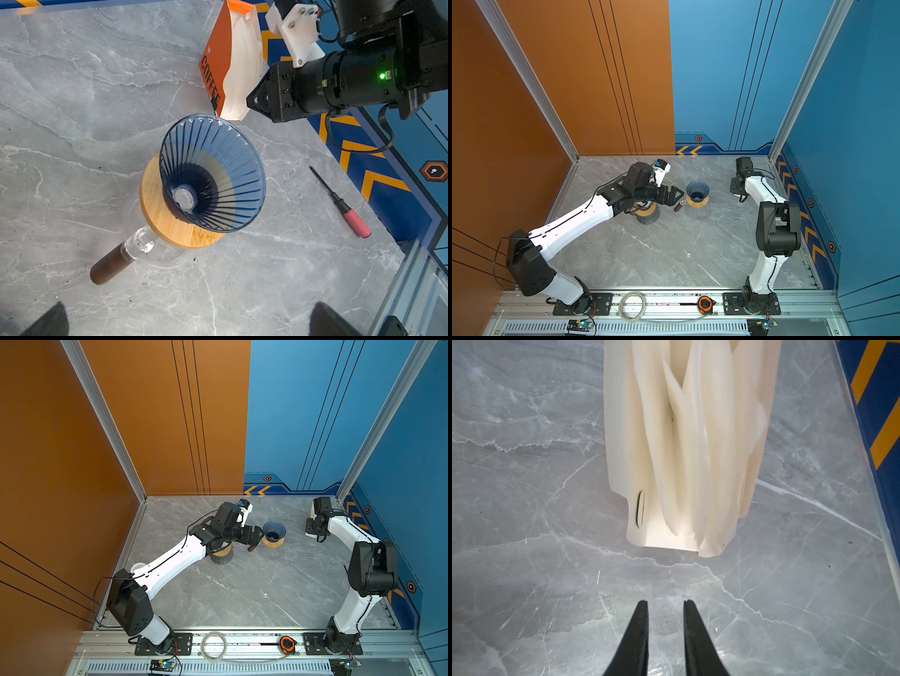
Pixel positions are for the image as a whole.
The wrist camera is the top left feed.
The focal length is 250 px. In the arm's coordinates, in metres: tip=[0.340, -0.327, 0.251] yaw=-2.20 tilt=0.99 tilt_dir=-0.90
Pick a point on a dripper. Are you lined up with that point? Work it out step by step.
Dripper: pixel (214, 172)
Where the gripper would land if it went straight down: (110, 315)
Gap right in the image ≈ 0.067 m
Gap up in the image ≈ 0.117 m
Image right, in the arm's axes = (cos(yaw), sin(yaw)) = (cos(-2.20), sin(-2.20)) = (-0.589, -0.808)
Image up, in the arm's axes = (-sin(yaw), cos(yaw)) = (0.808, -0.589)
Move = gap right × image right + gap up × image up = 0.067 × (-0.589, -0.808) + 0.117 × (0.808, -0.589) = (0.055, -0.123) m
Target = tip + move = (0.340, -0.327) + (0.055, -0.123) = (0.395, -0.450) m
Distance to move = √(0.055² + (-0.123)²) = 0.135 m
Lined up (within 0.02 m)? 0.135 ≥ 0.02, so no
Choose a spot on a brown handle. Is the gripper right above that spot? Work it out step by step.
Brown handle: pixel (109, 265)
Where the gripper would land if it went straight down: (110, 315)
Gap right in the image ≈ -0.015 m
Gap up in the image ≈ 0.041 m
Image right, in the arm's axes = (cos(yaw), sin(yaw)) = (cos(-2.20), sin(-2.20)) = (-0.589, -0.808)
Image up, in the arm's axes = (-sin(yaw), cos(yaw)) = (0.808, -0.589)
Move = gap right × image right + gap up × image up = -0.015 × (-0.589, -0.808) + 0.041 × (0.808, -0.589) = (0.042, -0.012) m
Target = tip + move = (0.340, -0.327) + (0.042, -0.012) = (0.382, -0.339) m
Distance to move = √(0.042² + (-0.012)²) = 0.044 m
Lined up (within 0.02 m)? 0.044 ≥ 0.02, so no
